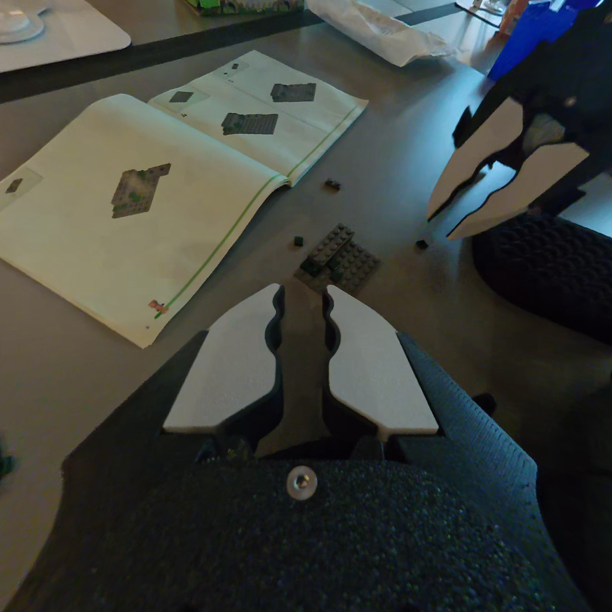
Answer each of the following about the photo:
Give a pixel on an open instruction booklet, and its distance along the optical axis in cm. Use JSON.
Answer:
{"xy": [149, 198], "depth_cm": 20.6}

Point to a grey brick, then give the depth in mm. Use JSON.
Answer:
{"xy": [334, 243], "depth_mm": 216}

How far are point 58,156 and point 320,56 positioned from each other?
0.377m

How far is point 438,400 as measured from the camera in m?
0.070

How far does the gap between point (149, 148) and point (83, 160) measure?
0.167 ft

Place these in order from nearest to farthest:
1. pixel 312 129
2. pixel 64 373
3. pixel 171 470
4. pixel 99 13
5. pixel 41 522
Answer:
1. pixel 171 470
2. pixel 41 522
3. pixel 64 373
4. pixel 312 129
5. pixel 99 13

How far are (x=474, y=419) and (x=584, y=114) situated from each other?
230mm

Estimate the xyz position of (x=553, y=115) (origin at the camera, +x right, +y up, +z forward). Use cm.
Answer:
(17.6, 13.5, 18.3)

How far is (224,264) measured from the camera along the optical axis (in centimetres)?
20.5

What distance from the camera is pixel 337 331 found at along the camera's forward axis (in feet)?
0.310

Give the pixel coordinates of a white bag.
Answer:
(381, 30)

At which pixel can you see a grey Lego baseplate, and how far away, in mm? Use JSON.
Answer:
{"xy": [356, 265], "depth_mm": 225}

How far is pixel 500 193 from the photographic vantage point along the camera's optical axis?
0.649 ft

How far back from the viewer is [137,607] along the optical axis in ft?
0.117

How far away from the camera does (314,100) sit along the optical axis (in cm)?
32.3

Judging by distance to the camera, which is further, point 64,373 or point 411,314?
point 411,314

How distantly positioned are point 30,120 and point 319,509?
38.1 cm

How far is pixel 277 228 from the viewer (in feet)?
0.752

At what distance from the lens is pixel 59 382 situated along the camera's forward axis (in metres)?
0.152

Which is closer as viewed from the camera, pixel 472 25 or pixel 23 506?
pixel 23 506

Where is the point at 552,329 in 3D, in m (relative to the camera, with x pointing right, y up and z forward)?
(0.220, -0.021, 0.229)
